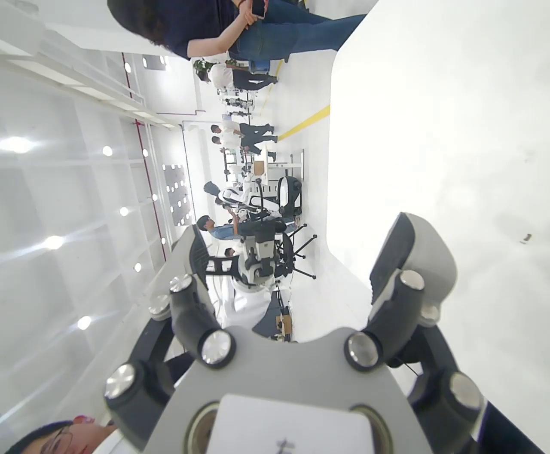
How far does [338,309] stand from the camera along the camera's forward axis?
7.139ft

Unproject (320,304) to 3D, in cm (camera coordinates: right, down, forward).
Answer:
(40.3, 129.0, 268.3)

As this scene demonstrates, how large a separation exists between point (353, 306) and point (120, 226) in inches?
202.70

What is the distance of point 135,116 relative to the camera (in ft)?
16.612

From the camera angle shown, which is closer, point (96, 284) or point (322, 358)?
point (322, 358)

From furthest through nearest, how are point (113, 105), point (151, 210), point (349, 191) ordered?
point (151, 210) → point (113, 105) → point (349, 191)

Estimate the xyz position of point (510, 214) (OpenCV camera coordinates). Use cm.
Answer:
(23.1, 0.2, 20.2)

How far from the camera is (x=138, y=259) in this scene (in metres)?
4.679

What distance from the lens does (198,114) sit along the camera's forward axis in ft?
19.513

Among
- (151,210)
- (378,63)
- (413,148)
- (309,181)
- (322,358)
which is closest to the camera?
(322,358)

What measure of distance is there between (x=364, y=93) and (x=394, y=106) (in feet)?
0.363

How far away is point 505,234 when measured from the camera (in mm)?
207

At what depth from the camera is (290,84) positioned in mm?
3363

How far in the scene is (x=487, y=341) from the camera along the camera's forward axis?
0.751 ft

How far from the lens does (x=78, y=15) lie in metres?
2.965

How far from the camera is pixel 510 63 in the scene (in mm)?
193

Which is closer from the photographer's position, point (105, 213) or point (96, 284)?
point (96, 284)

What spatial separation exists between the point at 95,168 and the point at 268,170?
3.660m

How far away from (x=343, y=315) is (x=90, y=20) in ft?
19.095

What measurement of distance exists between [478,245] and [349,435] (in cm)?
28.5

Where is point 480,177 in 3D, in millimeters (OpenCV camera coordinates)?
(223, -41, 227)

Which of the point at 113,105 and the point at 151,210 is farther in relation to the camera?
the point at 151,210

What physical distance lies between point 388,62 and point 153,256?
6437 millimetres
